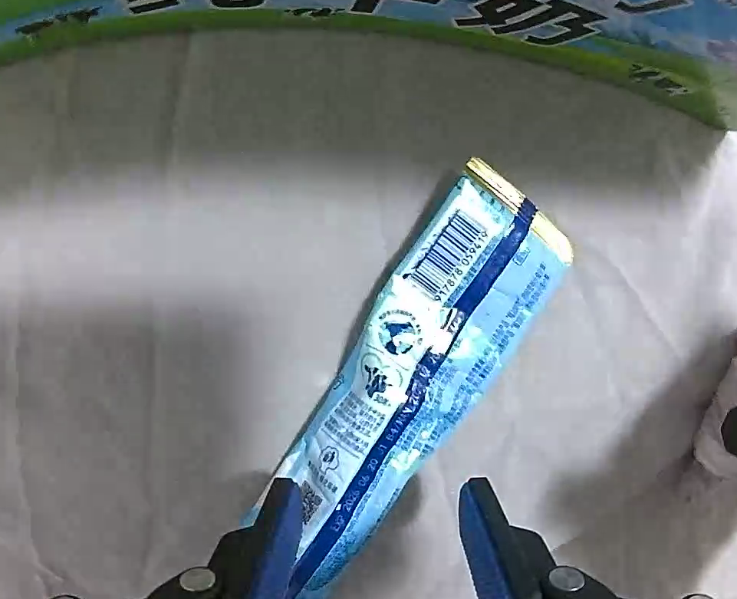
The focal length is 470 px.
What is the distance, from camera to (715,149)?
0.137m

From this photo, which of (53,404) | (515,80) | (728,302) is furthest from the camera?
(728,302)

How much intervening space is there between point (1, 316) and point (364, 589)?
0.404 ft

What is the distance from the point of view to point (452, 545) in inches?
4.73

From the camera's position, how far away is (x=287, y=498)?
9.2 cm

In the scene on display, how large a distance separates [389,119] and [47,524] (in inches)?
5.45

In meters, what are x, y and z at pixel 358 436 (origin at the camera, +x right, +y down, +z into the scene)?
(-0.002, 0.032, 0.109)

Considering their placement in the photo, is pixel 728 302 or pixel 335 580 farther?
pixel 728 302

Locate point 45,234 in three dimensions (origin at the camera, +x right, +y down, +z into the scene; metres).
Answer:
(-0.077, -0.019, 0.094)

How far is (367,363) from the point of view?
10.9 centimetres

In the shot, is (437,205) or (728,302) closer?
(437,205)

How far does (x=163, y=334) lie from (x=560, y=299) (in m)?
0.103

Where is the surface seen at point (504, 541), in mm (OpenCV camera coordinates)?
(26, 45, 78)

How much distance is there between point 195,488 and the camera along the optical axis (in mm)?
104

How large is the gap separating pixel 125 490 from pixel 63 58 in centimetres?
11.2

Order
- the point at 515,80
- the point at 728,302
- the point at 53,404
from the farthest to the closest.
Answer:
the point at 728,302
the point at 515,80
the point at 53,404

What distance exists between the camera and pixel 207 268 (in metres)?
0.104

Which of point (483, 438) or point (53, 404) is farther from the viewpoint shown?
point (483, 438)

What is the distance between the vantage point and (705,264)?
0.452ft

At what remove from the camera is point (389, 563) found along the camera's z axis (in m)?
0.116

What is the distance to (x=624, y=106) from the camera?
127 mm

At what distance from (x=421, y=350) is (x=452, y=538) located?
0.188 ft

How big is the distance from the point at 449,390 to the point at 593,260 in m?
0.058
